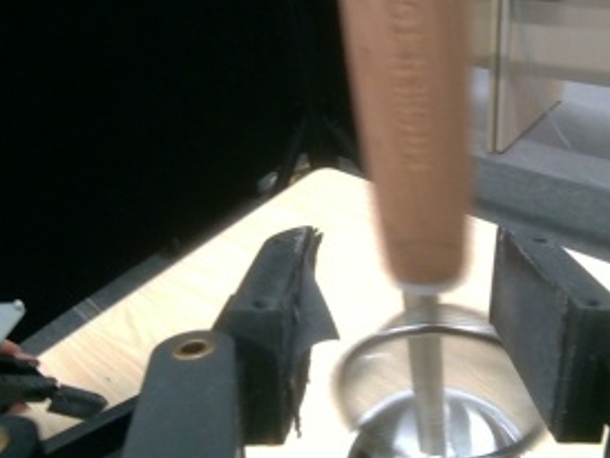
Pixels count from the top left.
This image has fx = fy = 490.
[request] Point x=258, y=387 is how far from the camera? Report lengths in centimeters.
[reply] 7.5 cm
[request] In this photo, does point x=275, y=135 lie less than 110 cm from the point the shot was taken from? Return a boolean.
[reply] False
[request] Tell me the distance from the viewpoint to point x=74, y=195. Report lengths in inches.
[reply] 41.7 in
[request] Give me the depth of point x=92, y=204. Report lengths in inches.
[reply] 43.1 in
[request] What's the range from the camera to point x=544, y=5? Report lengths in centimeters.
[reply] 141.8 cm
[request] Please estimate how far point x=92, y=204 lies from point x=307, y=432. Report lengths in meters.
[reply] 0.851 m
